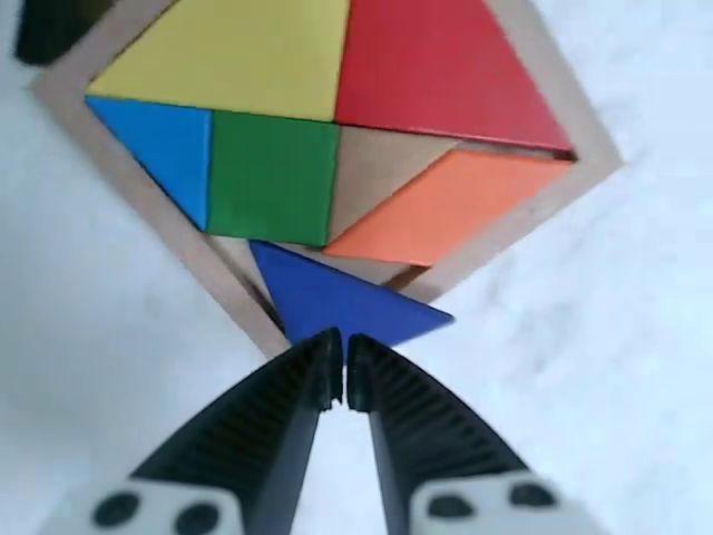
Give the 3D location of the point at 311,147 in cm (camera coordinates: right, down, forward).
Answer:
(-1.2, -3.4, 15.2)

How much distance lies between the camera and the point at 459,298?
0.175 m

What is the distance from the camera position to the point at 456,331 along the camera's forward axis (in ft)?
0.584

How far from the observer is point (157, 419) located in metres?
0.183

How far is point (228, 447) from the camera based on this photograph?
3.44 inches

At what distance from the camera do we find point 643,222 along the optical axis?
170 mm

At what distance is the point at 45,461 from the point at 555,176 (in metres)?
0.209

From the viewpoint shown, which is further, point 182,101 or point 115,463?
point 115,463

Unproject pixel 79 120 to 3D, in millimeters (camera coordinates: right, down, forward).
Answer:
(-81, -42, 153)

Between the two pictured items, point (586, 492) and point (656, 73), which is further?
point (586, 492)

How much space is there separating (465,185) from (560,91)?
1.60 inches

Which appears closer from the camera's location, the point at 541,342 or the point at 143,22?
the point at 143,22

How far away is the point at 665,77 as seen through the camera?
0.158m

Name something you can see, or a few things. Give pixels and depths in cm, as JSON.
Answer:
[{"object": "square wooden tray", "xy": [145, 212], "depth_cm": 16.1}, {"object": "yellow triangle", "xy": [235, 55], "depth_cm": 14.5}, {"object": "light blue triangle", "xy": [162, 140], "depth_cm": 15.2}, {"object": "red triangle", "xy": [435, 67], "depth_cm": 15.1}, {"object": "plain wooden triangle", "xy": [380, 166], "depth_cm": 15.6}, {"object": "dark blue triangle", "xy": [340, 301], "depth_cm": 16.6}]

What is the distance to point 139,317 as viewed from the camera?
0.176 metres

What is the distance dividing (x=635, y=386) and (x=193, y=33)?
190 millimetres

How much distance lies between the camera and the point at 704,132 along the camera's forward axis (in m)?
0.163

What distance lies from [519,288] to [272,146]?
95 millimetres
